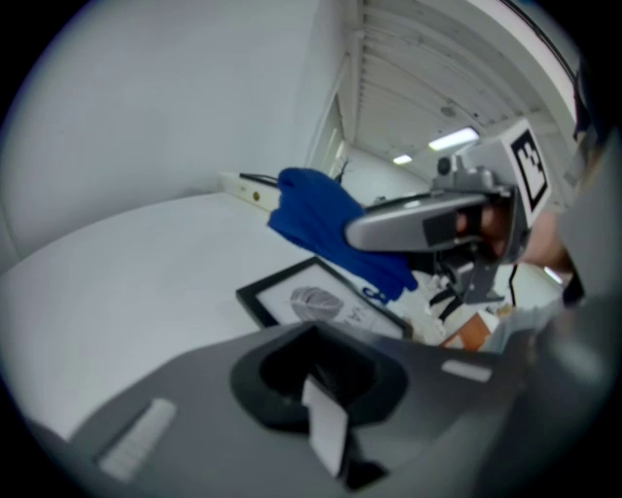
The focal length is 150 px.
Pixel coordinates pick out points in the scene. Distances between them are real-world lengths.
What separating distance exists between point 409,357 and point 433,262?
11.7 centimetres

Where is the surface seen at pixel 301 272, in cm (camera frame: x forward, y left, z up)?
(22.0, 1.4, -3.6)

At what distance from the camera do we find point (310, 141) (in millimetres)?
1349

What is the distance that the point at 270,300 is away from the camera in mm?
162

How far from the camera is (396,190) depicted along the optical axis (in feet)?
12.94

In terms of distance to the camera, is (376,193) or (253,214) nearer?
(253,214)

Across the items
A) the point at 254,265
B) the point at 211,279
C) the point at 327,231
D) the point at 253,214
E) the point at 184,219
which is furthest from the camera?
the point at 253,214

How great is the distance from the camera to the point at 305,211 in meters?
0.10

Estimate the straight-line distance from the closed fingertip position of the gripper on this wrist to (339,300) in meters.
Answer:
0.10

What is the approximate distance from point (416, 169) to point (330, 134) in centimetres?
307.2

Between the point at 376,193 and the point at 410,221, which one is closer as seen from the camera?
the point at 410,221

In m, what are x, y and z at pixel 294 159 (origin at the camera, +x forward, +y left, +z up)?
(1.218, 0.149, 0.820)

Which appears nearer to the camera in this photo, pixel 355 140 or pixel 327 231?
pixel 327 231

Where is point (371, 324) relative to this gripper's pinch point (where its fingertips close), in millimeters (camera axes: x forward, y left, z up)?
(65, -72, -47)

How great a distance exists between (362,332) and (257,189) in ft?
1.44

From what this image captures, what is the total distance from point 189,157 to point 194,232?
1.170 feet

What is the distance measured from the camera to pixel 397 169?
12.382ft

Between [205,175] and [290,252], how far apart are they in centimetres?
50.8

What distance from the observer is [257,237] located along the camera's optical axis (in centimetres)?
28.2

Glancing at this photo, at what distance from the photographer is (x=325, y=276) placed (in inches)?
9.05

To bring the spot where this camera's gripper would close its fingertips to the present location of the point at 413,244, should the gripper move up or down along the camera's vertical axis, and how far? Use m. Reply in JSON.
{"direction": "up", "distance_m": 0.056}

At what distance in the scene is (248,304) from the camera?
148mm

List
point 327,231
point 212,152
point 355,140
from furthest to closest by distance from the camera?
point 355,140 → point 212,152 → point 327,231

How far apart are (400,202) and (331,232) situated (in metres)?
0.08

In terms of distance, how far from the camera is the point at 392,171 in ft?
12.57

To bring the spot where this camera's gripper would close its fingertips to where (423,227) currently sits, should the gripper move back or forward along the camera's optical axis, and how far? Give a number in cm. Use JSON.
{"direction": "back", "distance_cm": 3.0}

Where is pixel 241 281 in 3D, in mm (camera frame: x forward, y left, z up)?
(180, 91, -43)
